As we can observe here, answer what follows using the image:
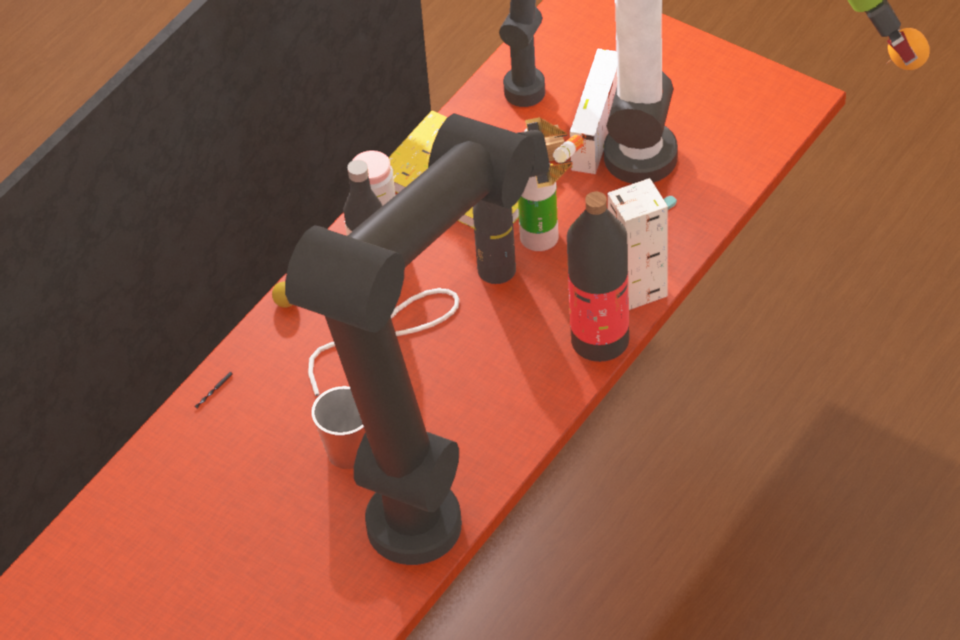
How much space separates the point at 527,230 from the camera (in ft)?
13.96

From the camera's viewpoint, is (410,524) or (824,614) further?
(824,614)

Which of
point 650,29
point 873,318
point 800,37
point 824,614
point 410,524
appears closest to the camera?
point 410,524

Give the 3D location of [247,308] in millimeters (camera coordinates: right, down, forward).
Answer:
(-415, -21, 4940)

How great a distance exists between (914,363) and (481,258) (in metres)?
1.10

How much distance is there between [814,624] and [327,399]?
106.7cm

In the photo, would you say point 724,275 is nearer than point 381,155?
No

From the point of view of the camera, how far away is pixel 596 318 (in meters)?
4.06

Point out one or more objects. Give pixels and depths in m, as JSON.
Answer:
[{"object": "bottle", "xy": [598, 282], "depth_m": 3.998}, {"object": "battery", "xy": [568, 148], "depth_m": 4.033}]

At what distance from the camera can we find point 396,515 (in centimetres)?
387.7

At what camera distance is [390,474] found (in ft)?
12.44

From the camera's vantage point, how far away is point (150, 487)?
4.03 metres

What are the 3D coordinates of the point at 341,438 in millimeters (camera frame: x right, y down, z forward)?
(-198, 169, 3957)

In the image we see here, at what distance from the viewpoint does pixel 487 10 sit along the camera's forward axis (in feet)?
18.42

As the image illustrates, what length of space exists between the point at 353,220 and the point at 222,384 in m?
0.32

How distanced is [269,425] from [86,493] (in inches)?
11.26

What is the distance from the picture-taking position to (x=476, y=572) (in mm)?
4723

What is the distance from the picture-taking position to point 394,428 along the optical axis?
3674 millimetres
